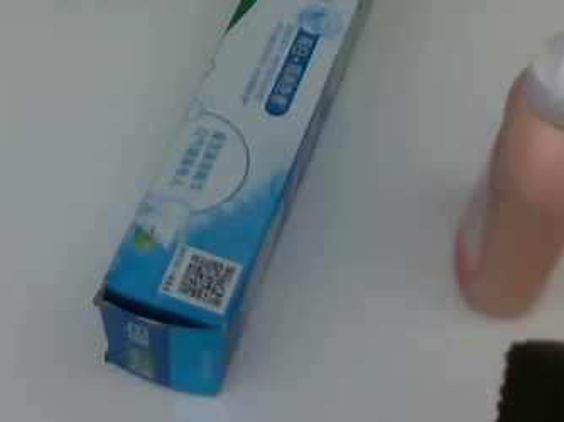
Current distance from fingertips to the toothpaste box at (174,299) in cm? A rough figure will do. Spell it out. Nineteen centimetres.
How far sideways must you move the gripper to be aligned with the pink bottle at (553,154) in cm? A rough figure will do. Spell it out. Right by eleven centimetres.
Tell me how much farther the gripper must advance to line up with the pink bottle at (553,154). I need it in cm. A rough figure will do. Spell it out. Sixteen centimetres.
